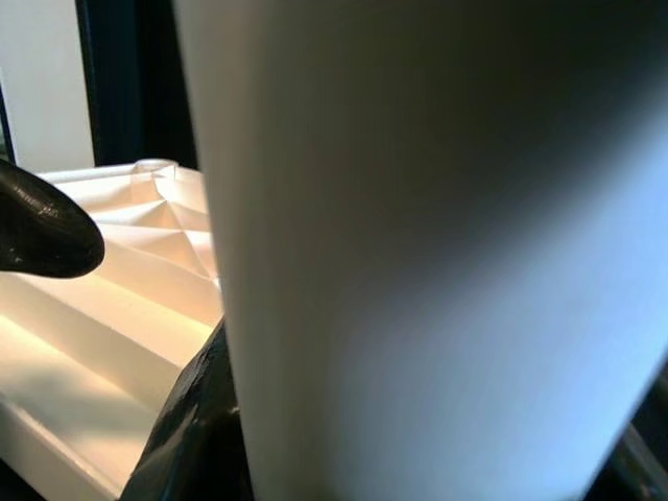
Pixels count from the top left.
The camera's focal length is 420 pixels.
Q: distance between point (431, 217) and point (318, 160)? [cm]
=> 1.5cm
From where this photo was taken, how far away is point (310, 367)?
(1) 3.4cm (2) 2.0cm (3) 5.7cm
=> (3)
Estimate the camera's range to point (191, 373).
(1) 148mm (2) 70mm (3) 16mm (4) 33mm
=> (2)
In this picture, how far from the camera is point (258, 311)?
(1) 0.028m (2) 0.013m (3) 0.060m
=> (3)
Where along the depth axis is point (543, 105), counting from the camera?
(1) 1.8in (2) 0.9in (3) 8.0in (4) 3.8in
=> (1)
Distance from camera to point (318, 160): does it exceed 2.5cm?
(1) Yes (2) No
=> (1)
